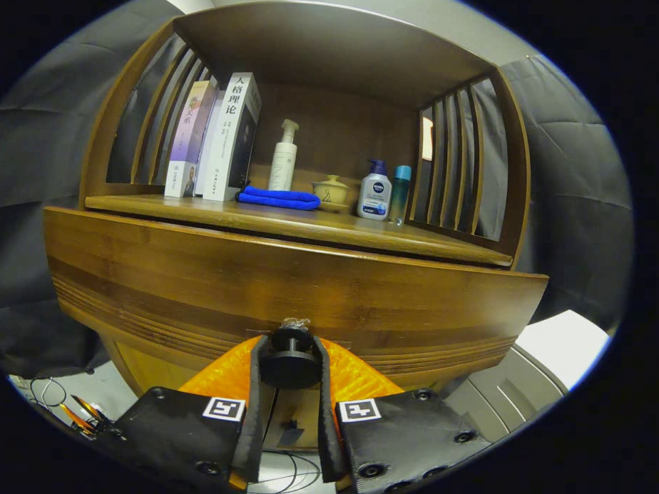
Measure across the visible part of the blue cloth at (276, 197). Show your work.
Physical size ≈ 12.9 cm
Opposite edges: (239, 193), (318, 203)
Size in the image = √((318 − 239)² + (203 − 193)²) = 80 px
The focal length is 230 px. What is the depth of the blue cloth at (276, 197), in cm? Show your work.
Distance from the camera = focal length × physical size / size in the image = 230 × 12.9 / 80 = 37.1 cm
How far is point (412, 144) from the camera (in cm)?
48.4
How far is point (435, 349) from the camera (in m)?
0.178
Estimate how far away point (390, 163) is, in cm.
49.8
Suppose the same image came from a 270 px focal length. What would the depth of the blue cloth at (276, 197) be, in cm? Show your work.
Distance from the camera = focal length × physical size / size in the image = 270 × 12.9 / 80 = 43.5 cm
